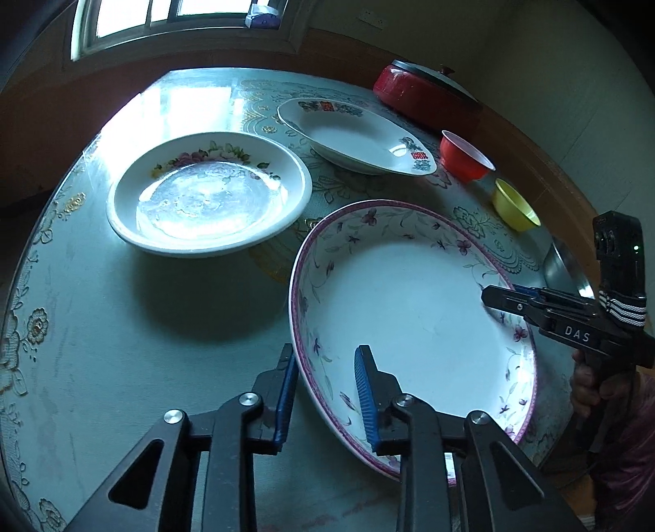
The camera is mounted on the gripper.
- Depth to the red-patterned plate at <356, 135>, please. In millimeters, please.
- 314 mm
- In terms of distance to the camera, which is greater: the spot at <352, 426> or the spot at <150, 173>?
- the spot at <150, 173>
- Any idea how far the red-patterned plate at <356, 135> is from the spot at <189, 254>? In millimeters, please.
- 304 mm
- Calculate the distance from the spot at <144, 427> to the spot at <375, 185>. In millimeters, please.
- 293 mm
